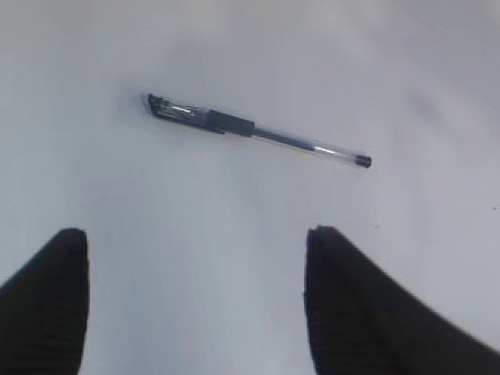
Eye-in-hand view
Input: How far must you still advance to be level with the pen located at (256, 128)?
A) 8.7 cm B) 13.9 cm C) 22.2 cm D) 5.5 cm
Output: C
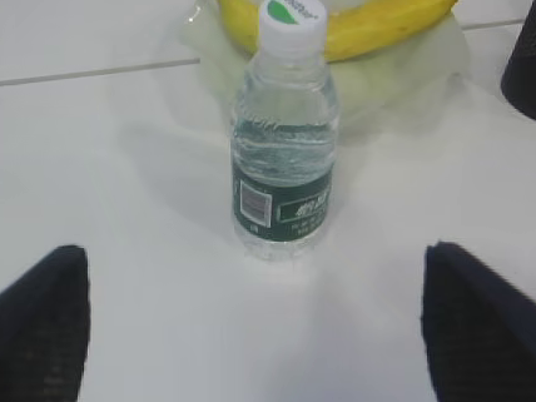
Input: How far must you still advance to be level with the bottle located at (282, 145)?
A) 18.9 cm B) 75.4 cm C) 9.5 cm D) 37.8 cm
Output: A
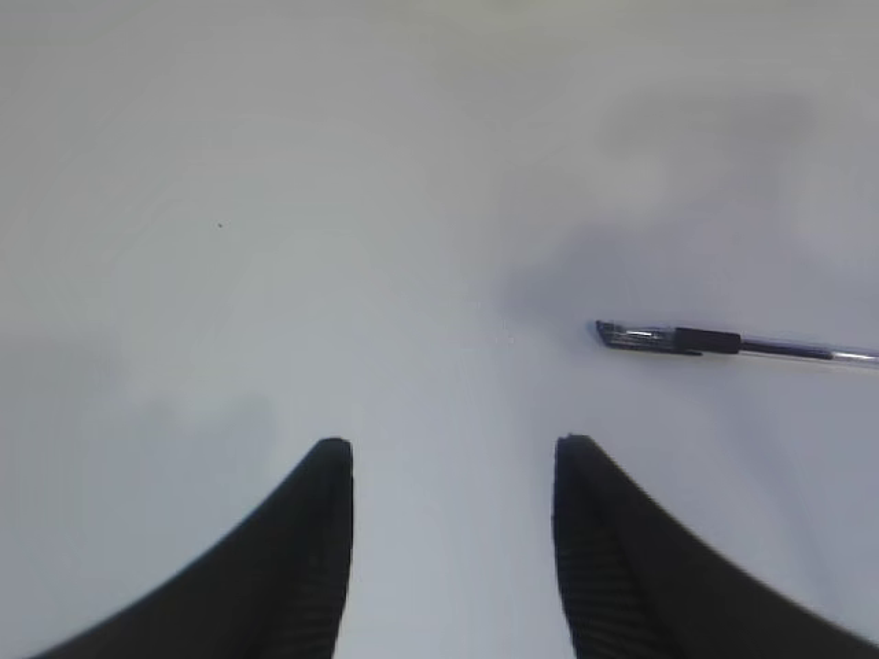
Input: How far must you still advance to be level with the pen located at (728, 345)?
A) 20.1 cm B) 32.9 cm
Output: A
